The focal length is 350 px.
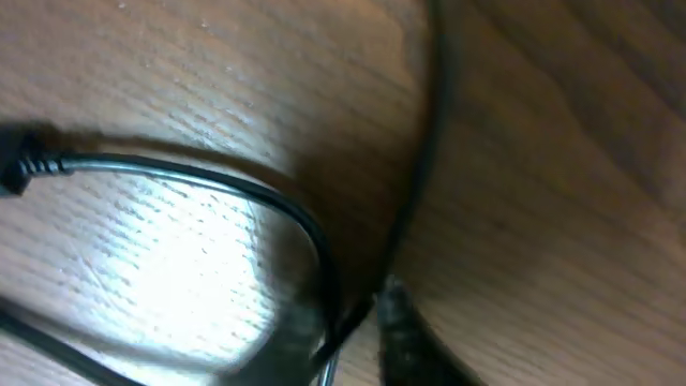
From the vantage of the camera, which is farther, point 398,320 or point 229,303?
point 229,303

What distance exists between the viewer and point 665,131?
0.09 m

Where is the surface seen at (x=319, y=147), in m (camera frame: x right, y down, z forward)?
(-0.005, -0.011, 0.086)

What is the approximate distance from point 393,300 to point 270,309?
36 millimetres

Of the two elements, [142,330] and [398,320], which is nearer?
[398,320]

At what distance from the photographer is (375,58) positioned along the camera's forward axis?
0.265 ft

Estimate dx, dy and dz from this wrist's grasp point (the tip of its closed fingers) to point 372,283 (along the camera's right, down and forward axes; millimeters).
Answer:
(9, -9, 1)

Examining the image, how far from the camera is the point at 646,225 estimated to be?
0.09 metres

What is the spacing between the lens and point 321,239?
0.09m

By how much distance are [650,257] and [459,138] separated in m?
0.07

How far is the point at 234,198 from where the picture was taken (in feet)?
0.29

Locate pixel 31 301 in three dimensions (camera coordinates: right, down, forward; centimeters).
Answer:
(-8.4, 3.0, 9.4)

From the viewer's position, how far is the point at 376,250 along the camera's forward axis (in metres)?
0.09

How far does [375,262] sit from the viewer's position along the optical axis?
9.4 centimetres

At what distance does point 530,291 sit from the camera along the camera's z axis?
98 millimetres

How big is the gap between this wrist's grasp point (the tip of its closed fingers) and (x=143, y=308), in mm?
54

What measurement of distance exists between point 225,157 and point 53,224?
0.160 feet

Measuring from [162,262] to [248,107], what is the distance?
0.05 meters

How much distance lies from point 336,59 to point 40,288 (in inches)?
3.89

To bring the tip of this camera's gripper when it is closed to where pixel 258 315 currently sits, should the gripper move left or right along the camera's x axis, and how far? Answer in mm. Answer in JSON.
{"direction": "left", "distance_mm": 22}

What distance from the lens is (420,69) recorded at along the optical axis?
0.08m

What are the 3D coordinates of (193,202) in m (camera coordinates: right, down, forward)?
(-0.037, 0.003, 0.088)

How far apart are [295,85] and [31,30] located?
5.9 cm
